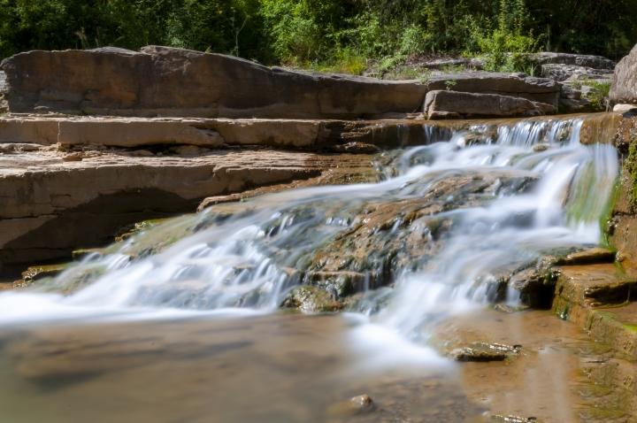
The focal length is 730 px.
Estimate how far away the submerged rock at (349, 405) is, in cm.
350.2
